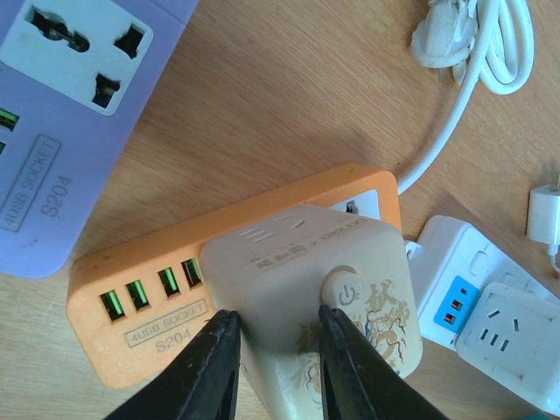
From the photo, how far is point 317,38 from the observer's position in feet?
0.575

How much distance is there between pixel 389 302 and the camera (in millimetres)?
104

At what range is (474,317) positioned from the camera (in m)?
0.226

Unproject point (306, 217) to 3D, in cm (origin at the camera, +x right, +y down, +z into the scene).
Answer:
(1.1, 0.4, 13.0)

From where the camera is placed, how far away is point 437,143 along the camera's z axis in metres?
0.211

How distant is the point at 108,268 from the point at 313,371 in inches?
3.36

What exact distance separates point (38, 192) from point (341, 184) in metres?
0.121

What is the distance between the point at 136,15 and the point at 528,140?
11.70 inches

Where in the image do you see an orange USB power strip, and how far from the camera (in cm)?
(131, 311), 13.1 cm

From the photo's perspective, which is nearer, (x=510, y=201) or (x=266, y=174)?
(x=266, y=174)

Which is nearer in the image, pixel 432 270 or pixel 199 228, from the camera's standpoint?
pixel 199 228

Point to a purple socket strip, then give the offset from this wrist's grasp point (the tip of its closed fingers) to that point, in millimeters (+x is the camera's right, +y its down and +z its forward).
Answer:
(70, 113), offset (-68, -64, 15)

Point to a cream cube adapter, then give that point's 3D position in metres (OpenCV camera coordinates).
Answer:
(297, 271), at (0.006, 0.017, 0.092)

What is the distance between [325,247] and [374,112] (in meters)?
0.130

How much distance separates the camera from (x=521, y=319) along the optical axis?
0.672ft

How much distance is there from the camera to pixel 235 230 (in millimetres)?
140

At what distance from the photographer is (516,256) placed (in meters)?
0.300

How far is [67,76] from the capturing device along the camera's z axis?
0.108 metres

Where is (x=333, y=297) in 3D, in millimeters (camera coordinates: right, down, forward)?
(16, 25, 94)

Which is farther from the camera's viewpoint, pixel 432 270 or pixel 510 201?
pixel 510 201
